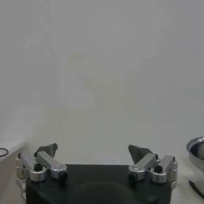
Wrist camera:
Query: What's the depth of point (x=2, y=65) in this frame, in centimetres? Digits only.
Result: 70.3
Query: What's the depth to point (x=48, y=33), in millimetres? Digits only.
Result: 694
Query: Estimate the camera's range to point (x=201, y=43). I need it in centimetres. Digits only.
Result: 67.1
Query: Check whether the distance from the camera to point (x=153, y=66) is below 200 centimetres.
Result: yep
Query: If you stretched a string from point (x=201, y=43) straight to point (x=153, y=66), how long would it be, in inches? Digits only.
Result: 7.2
